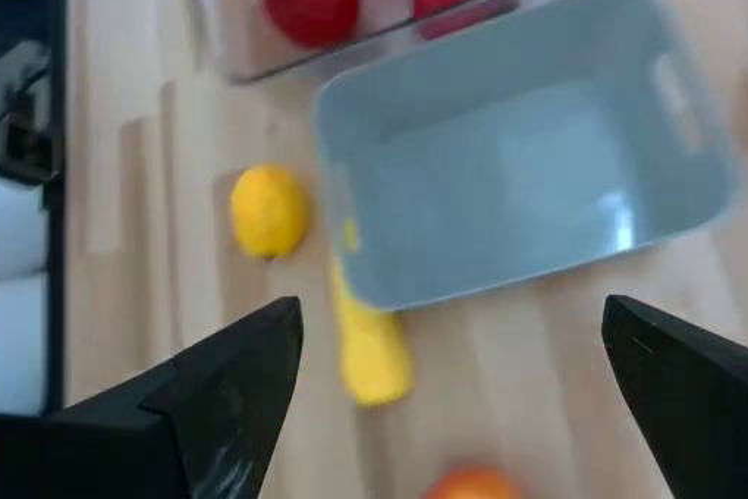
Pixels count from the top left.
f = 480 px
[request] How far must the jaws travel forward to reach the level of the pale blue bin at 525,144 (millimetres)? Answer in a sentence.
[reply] For the fingertips to be even with the pale blue bin at 525,144, the arm must advance 224 millimetres.
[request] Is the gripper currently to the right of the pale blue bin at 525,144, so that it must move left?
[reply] No
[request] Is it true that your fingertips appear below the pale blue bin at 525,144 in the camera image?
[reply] Yes.
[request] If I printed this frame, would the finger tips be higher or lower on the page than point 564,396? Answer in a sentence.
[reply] The finger tips are higher in the frame.
